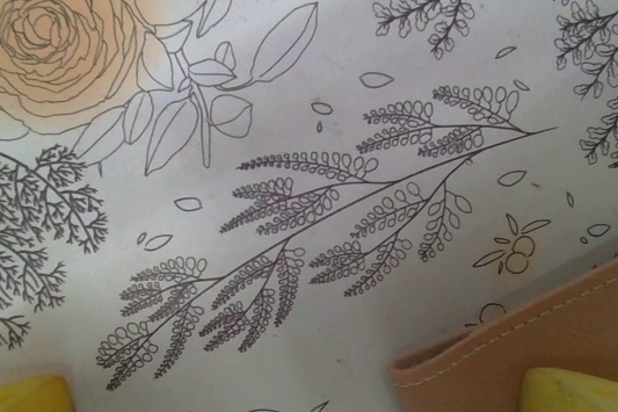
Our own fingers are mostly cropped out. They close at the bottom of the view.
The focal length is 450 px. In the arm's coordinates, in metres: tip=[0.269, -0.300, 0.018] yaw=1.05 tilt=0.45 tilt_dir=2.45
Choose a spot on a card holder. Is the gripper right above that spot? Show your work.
Card holder: at (457, 385)
Going straight down, the gripper lands at: (293, 387)
Error right in the image ~ 0.032 m
Error up in the image ~ 0.002 m
Image right, in the arm's axes = (cos(yaw), sin(yaw)) = (cos(1.05), sin(1.05)) = (0.498, 0.867)
Image up, in the arm's axes = (-sin(yaw), cos(yaw)) = (-0.867, 0.498)
Move = error right * image right + error up * image up = 0.032 * (0.498, 0.867) + 0.002 * (-0.867, 0.498) = (0.014, 0.029) m
New position = tip + move = (0.269, -0.300) + (0.014, 0.029) = (0.283, -0.271) m
Distance to move = sqrt(0.014**2 + 0.029**2) = 0.032 m
Lined up (within 0.02 m)? 0.032 >= 0.02, so no
